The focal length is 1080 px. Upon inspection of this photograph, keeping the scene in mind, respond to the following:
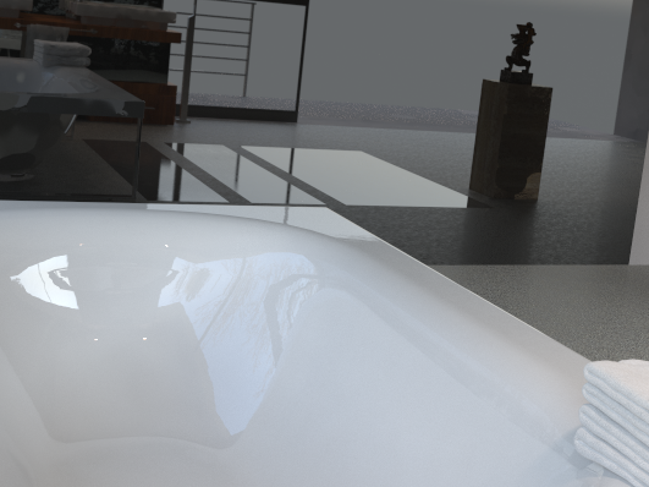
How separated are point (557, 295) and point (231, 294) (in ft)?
6.71

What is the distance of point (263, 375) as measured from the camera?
8.86 feet

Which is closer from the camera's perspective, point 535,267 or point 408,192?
point 408,192

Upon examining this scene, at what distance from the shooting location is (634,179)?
5068mm

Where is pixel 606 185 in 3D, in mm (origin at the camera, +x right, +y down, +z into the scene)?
(1309, -270, 5016)

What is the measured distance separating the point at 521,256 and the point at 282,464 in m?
2.70

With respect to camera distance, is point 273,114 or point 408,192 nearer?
point 273,114

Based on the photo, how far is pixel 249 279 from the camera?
2.82m

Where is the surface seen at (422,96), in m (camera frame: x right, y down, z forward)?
(0.41, -0.62, 4.54)

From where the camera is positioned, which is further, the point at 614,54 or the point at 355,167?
the point at 614,54

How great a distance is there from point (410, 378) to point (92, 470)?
2.49 ft

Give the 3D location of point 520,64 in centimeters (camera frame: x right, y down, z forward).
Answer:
(85, -78, 468)

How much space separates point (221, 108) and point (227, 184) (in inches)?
12.1

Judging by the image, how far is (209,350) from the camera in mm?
2790

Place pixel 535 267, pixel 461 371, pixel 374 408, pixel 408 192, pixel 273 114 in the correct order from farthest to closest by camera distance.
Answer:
pixel 535 267
pixel 408 192
pixel 273 114
pixel 374 408
pixel 461 371

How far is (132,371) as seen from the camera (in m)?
2.75

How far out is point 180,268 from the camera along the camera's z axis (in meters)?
2.83

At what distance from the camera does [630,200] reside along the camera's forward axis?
5.09m

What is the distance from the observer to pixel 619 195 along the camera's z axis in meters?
5.05

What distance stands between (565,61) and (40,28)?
228 centimetres

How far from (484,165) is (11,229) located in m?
2.56

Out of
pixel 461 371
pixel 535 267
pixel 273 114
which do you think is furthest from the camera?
pixel 535 267

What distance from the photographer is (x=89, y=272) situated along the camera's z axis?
2.75m
